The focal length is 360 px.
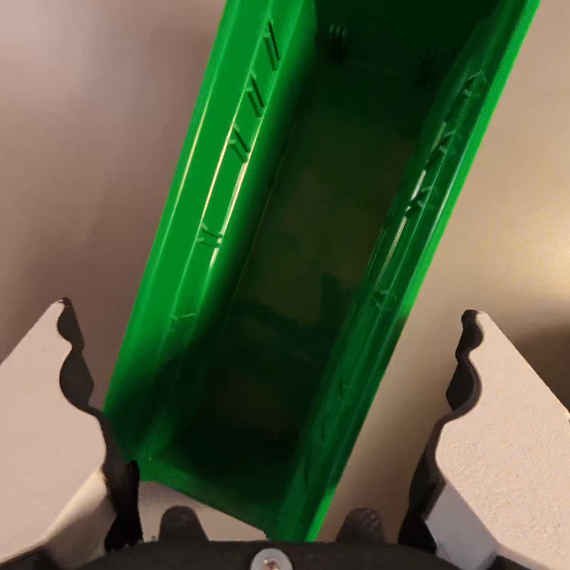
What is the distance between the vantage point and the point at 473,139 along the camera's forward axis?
0.133 metres

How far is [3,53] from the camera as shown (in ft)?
0.904

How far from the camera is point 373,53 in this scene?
0.732 ft

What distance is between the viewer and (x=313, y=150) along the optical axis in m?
0.241

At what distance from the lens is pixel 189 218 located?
0.159 m

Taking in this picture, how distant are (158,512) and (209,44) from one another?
334 mm

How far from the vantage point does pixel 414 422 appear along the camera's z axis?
0.754ft

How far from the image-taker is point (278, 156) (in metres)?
0.233

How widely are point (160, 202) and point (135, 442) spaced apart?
0.162 metres

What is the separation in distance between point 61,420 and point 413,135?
0.235m

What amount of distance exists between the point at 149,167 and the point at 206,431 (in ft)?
0.623

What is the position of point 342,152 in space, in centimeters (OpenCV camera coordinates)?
(3.6, -8.1, 23.9)

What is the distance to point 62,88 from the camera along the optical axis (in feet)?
0.881

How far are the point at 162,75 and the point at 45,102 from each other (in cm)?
9.1

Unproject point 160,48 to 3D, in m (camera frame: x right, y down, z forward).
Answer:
(-0.084, -0.157, 0.259)

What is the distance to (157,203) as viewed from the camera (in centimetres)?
25.7

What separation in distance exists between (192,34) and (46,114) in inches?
4.71

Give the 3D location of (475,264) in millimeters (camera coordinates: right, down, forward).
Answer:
(117, -11, 228)
